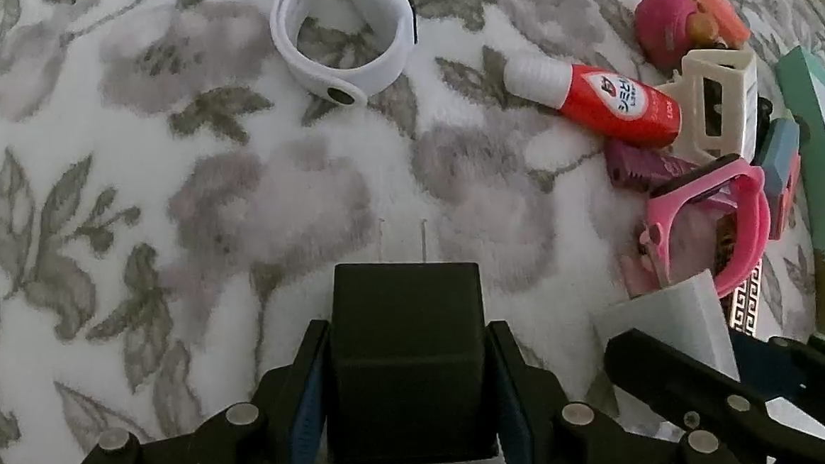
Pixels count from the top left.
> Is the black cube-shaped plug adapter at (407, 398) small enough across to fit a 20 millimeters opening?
no
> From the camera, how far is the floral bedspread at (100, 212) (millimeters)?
121 millimeters
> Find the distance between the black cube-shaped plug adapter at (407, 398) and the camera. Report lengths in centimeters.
9.7 centimeters
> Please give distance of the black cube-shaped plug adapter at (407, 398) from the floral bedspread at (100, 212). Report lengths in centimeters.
11.5 centimeters
